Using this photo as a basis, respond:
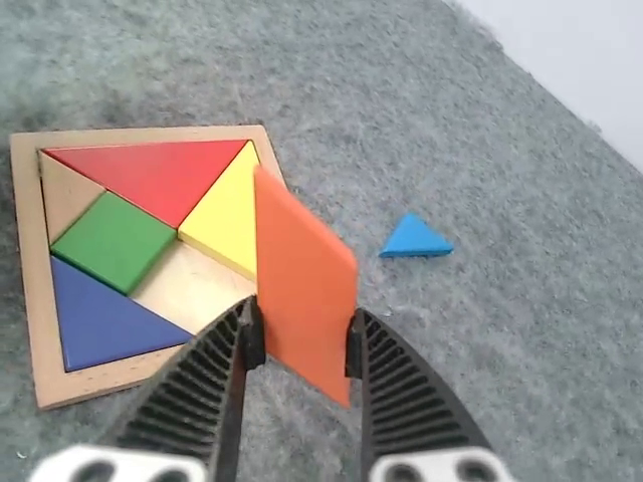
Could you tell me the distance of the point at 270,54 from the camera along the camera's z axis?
0.313 m

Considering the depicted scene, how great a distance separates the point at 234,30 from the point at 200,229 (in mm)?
168

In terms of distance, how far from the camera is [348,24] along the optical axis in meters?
0.358

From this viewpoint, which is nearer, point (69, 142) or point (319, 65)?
point (69, 142)

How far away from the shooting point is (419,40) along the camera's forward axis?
377mm

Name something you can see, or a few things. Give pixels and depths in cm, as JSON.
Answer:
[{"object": "small blue triangle", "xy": [414, 238], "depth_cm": 25.5}, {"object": "orange parallelogram", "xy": [302, 294], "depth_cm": 12.9}, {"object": "square wooden tray", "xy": [26, 270], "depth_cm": 18.9}]

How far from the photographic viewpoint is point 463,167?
0.310m

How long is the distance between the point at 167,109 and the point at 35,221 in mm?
97

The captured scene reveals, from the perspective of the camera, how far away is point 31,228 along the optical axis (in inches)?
7.79

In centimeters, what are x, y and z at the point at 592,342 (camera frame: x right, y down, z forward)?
(15.3, 5.9, 26.5)

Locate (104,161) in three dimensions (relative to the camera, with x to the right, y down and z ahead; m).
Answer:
(-0.111, -0.040, 0.225)

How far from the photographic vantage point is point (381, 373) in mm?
101

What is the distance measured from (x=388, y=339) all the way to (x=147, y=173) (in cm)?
16.8

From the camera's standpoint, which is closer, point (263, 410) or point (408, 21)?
point (263, 410)

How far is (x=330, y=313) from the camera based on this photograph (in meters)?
0.129

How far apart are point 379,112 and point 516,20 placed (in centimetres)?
19.7

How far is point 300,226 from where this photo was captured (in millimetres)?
119

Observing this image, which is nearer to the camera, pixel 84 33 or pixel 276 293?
pixel 276 293
